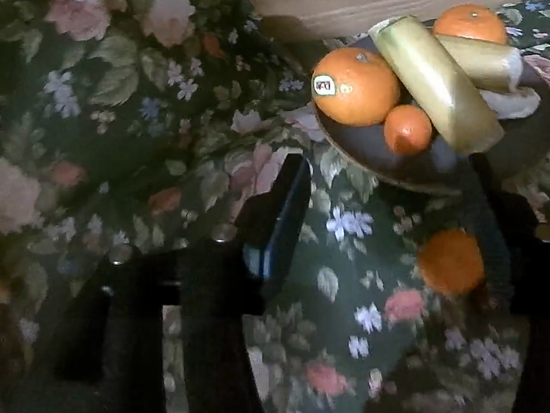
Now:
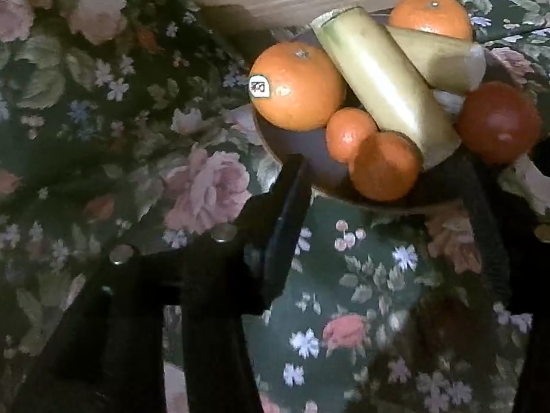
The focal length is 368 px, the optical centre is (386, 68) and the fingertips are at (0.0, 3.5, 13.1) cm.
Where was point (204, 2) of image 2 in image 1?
[262, 12]
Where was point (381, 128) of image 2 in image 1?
[434, 122]
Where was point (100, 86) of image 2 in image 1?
[171, 86]
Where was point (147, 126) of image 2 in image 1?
[210, 125]
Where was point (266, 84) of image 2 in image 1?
[331, 83]
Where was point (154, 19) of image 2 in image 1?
[219, 26]
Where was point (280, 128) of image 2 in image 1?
[343, 124]
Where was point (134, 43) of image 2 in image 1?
[200, 47]
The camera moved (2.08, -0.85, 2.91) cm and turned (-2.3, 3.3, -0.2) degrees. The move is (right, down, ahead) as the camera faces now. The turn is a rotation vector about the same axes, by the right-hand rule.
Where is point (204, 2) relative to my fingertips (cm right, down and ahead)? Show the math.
Same point in image 1: (262, 12)
Lens distortion: too large to triangulate
Depth by eye ≈ 27.7 cm
Right of the camera ≈ -15.2 cm
Down from the camera ≈ -5.5 cm
From the fingertips = (right, down, depth) - fingertips = (-15.2, -5.5, 27.7) - (0.0, 3.5, 13.1) = (-15.2, -9.0, 14.6) cm
If I closed now, would that point be between the fingertips? no
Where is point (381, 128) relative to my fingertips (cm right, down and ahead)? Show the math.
Same point in image 1: (434, 122)
Lens distortion: small
Corrected for the turn = (434, 122) rotated by (2.3, -3.3, 0.2) degrees = (412, 107)
Parallax in x = 412 - 381 = 31 px
Pixels from centre = 412 - 386 = 26 px
Depth = (focal length * move right - pixels from centre * move ahead) / parallax = (368 * 2.08 - 26 * 2.91) / 31 = (765.44 - 75.66) / 31 = 689.78 / 31 = 22.3 cm
Right of the camera = (x - centre x) * depth / focal length = (381 - 386) * 22.3 / 368 = -0.3 cm
Down from the camera = (y - centre y) * depth / focal length = (128 - 68) * 22.3 / 368 = 3.6 cm
From the fingertips = (right, down, depth) - fingertips = (-0.3, 3.6, 22.3) - (0.0, 3.5, 13.1) = (-0.3, 0.1, 9.2) cm
If I closed now, would that point be between the fingertips? no
